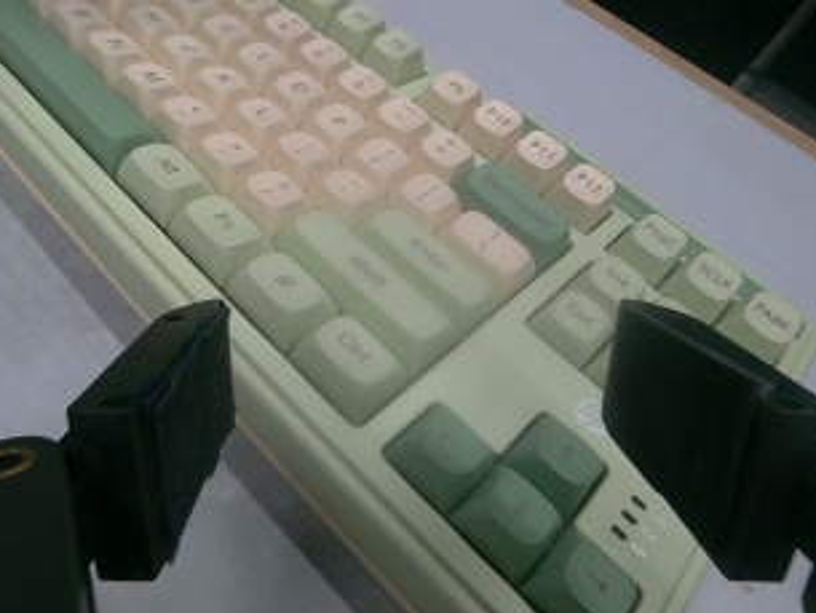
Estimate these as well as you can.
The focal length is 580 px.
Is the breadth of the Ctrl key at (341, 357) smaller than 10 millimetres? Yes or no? no
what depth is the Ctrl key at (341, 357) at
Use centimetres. 12.9 centimetres
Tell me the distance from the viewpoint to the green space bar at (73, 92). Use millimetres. 160 millimetres
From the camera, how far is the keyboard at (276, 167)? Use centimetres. 16.7 centimetres
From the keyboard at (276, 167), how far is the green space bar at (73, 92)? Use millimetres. 59 millimetres
